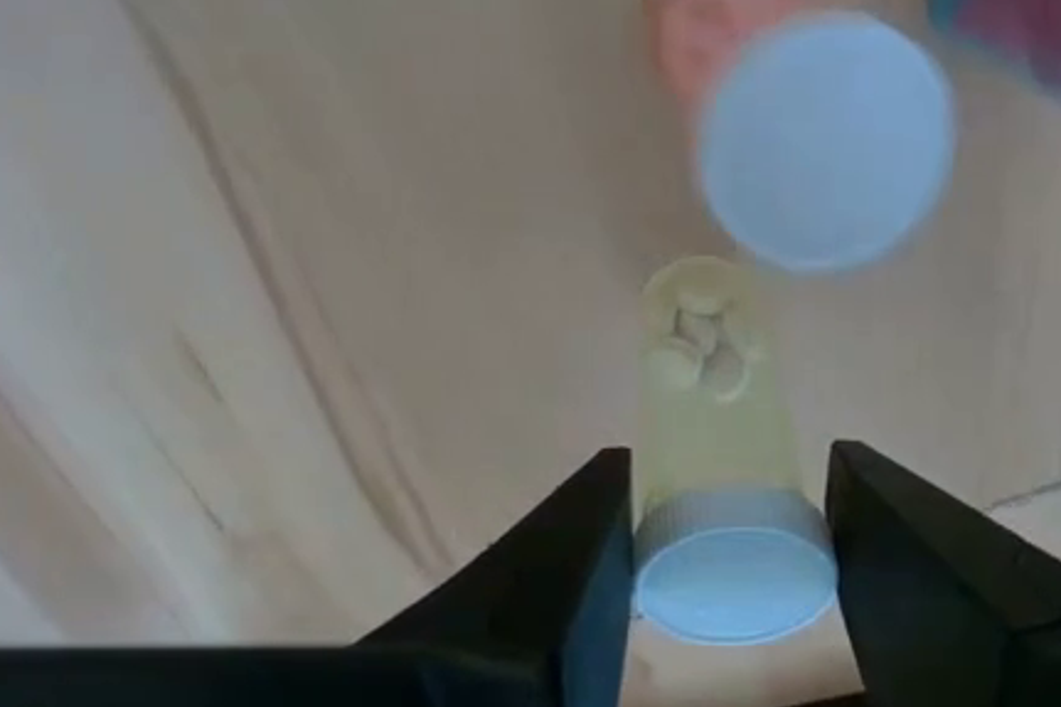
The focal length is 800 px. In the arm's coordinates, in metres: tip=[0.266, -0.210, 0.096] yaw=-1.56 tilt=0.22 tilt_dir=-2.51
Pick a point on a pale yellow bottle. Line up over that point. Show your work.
Pale yellow bottle: at (705, 400)
Where the gripper would land: (722, 480)
Offset right in the image ~ -0.003 m
Offset up in the image ~ 0.012 m
Image right, in the arm's axes = (cos(yaw), sin(yaw)) = (cos(-1.56), sin(-1.56)) = (0.011, -1.000)
Image up, in the arm's axes = (-sin(yaw), cos(yaw)) = (1.000, 0.011)
Move = offset right * image right + offset up * image up = -0.003 * (0.011, -1.000) + 0.012 * (1.000, 0.011) = (0.012, 0.003) m
Target = tip + move = (0.266, -0.210) + (0.012, 0.003) = (0.278, -0.207) m
Distance to move = sqrt(0.012**2 + 0.003**2) = 0.012 m
Lined up already (within 0.02 m)? 0.012 < 0.02, so yes
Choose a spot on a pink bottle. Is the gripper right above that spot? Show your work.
Pink bottle: at (823, 131)
Where the gripper would land: (722, 480)
Offset right in the image ~ 0.007 m
Offset up in the image ~ 0.049 m
Image right, in the arm's axes = (cos(yaw), sin(yaw)) = (cos(-1.56), sin(-1.56)) = (0.011, -1.000)
Image up, in the arm's axes = (-sin(yaw), cos(yaw)) = (1.000, 0.011)
Move = offset right * image right + offset up * image up = 0.007 * (0.011, -1.000) + 0.049 * (1.000, 0.011) = (0.049, -0.006) m
Target = tip + move = (0.266, -0.210) + (0.049, -0.006) = (0.315, -0.216) m
Distance to move = sqrt(0.049**2 + (-0.006)**2) = 0.049 m
Lined up (within 0.02 m)? 0.049 >= 0.02, so no
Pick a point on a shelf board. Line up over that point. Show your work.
Shelf board: at (345, 267)
Where the gripper would land: (722, 480)
Offset right in the image ~ -0.072 m
Offset up in the image ~ -0.013 m, ignoring height (the point only appears above the landing spot because of the viewpoint)
Image right, in the arm's axes = (cos(yaw), sin(yaw)) = (cos(-1.56), sin(-1.56)) = (0.011, -1.000)
Image up, in the arm's axes = (-sin(yaw), cos(yaw)) = (1.000, 0.011)
Move = offset right * image right + offset up * image up = -0.072 * (0.011, -1.000) + (-0.013) * (1.000, 0.011) = (-0.014, 0.072) m
Target = tip + move = (0.266, -0.210) + (-0.014, 0.072) = (0.252, -0.138) m
Distance to move = sqrt((-0.014)**2 + 0.072**2) = 0.073 m
Lined up already (within 0.02 m)? 0.073 >= 0.02, so no
